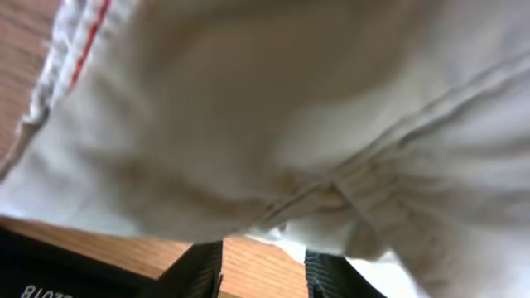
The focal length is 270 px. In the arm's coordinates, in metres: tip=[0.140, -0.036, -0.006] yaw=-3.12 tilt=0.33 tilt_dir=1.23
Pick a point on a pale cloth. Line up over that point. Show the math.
Pale cloth: at (308, 122)
Spot straight below the gripper: (264, 239)
Gap right in the image: about 0.010 m
Gap up in the image: about 0.049 m
Image right, in the arm's axes = (cos(yaw), sin(yaw)) = (cos(-3.12), sin(-3.12)) = (-1.000, -0.022)
Image up, in the arm's axes = (-sin(yaw), cos(yaw)) = (0.022, -1.000)
Move = gap right * image right + gap up * image up = 0.010 * (-1.000, -0.022) + 0.049 * (0.022, -1.000) = (-0.009, -0.049) m
Goal = tip + move = (0.140, -0.036) + (-0.009, -0.049) = (0.131, -0.085) m
Length of the move = sqrt((-0.009)^2 + (-0.049)^2) = 0.050 m
Lined up before the move (within 0.02 m)? 0.050 >= 0.02, so no
